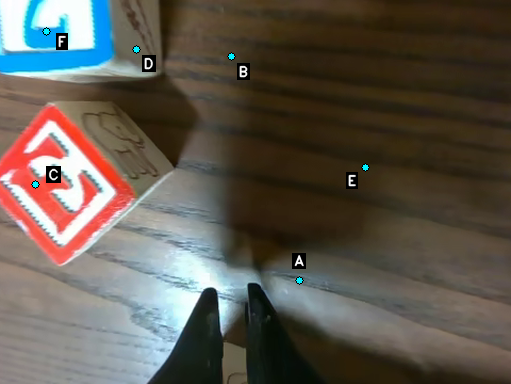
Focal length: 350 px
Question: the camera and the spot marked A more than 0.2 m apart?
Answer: nope

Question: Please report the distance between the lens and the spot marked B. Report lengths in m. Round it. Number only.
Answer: 0.10

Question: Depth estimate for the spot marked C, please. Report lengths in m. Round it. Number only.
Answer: 0.08

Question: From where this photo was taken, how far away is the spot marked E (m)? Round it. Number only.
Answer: 0.10

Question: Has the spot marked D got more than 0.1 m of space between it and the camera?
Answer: nope

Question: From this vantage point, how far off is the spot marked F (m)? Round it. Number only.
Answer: 0.07

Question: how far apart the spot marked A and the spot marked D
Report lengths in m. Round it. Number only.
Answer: 0.08

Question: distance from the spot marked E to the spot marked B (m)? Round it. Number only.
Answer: 0.05

